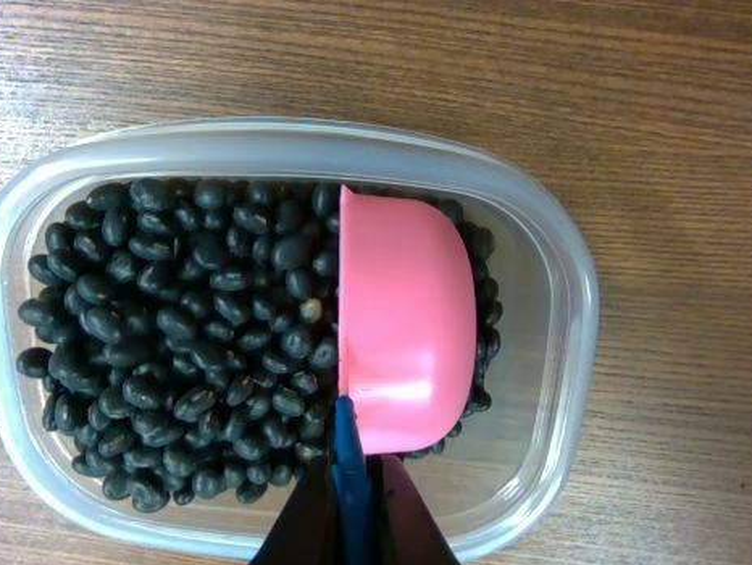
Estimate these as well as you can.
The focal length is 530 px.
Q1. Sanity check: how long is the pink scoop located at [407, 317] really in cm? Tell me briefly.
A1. About 6.2 cm.

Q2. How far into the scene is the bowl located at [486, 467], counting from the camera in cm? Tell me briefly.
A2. Looks like 22.3 cm.

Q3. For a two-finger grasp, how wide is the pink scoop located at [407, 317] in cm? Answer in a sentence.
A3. I'd put it at 3.3 cm.

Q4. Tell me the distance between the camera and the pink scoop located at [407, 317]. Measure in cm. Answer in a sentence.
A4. The camera is 12.1 cm from the pink scoop located at [407, 317].

